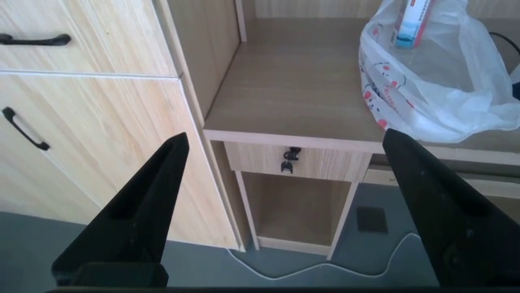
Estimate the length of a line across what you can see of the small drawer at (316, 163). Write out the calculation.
Physical size ≈ 25.7 cm
Endpoints: (227, 156), (366, 167)
Size in the image = √((366 − 227)² + (167 − 156)²) = 139 px
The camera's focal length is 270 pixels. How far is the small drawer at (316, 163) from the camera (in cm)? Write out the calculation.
Depth = focal length × physical size / size in the image = 270 × 25.7 / 139 = 49.9 cm
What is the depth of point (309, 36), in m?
0.632
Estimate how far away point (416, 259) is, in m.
0.877
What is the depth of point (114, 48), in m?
0.359
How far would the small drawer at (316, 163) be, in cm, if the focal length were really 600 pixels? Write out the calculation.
Depth = focal length × physical size / size in the image = 600 × 25.7 / 139 = 110.9 cm
